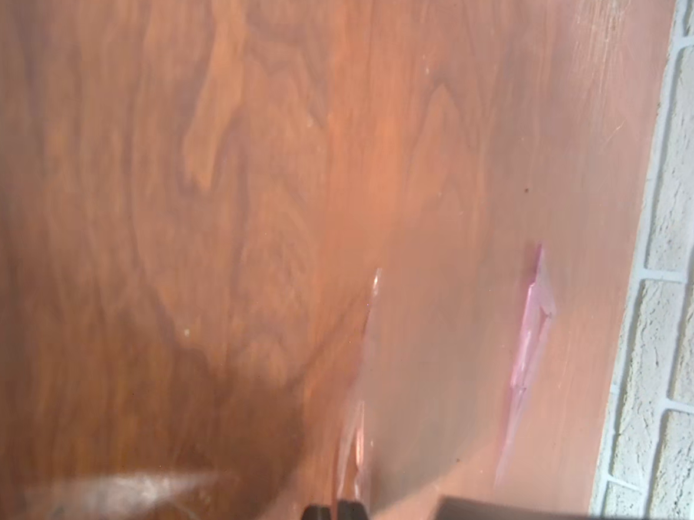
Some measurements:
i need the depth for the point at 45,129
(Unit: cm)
~6.1 centimeters
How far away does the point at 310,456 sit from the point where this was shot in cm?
~10.8 centimeters
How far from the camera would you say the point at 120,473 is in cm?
~7.2 centimeters
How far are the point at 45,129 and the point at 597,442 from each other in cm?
~54.5 centimeters
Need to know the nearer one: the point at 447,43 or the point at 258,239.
The point at 258,239
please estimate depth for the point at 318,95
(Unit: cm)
~10.0 centimeters
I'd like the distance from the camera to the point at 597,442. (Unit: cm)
~44.1 centimeters
